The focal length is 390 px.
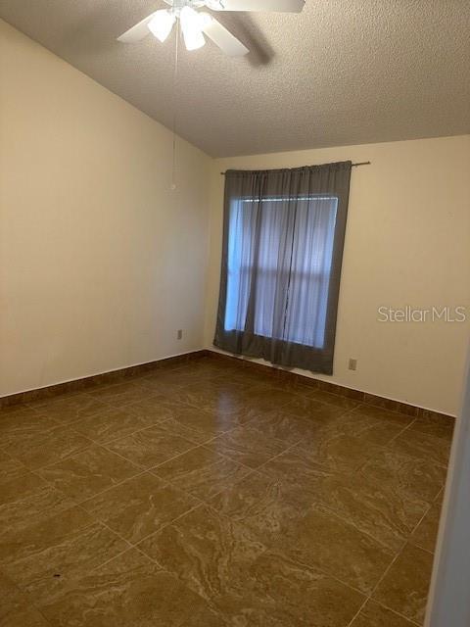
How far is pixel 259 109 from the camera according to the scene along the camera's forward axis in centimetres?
332

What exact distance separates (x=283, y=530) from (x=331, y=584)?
0.35 meters

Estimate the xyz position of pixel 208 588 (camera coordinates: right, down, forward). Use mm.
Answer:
(-110, 1120, 1596)

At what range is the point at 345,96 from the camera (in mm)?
2916

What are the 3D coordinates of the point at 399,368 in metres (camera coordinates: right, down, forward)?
(1.49, 0.50, 3.56)

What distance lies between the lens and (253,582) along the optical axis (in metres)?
1.64

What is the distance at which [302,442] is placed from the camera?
2910 mm

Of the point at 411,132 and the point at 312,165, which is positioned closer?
the point at 411,132

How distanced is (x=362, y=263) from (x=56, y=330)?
284 centimetres

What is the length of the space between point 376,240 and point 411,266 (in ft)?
1.31

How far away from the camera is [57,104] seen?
313 cm

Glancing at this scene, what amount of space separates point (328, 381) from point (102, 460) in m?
2.36

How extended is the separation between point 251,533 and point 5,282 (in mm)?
2509

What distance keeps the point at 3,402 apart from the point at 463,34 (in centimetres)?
392

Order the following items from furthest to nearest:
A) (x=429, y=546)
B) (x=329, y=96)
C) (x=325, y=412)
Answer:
(x=325, y=412)
(x=329, y=96)
(x=429, y=546)

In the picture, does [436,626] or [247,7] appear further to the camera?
[247,7]

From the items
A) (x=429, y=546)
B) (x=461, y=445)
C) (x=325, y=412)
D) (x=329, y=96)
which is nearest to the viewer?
(x=461, y=445)

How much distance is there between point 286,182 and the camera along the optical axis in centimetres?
405

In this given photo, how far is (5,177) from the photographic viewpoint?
2908 mm

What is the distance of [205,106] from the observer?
3.44 meters

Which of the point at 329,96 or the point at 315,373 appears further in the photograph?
the point at 315,373

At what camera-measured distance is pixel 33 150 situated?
3.04 m

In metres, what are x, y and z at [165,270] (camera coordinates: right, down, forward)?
(-0.76, -0.47, 4.31)
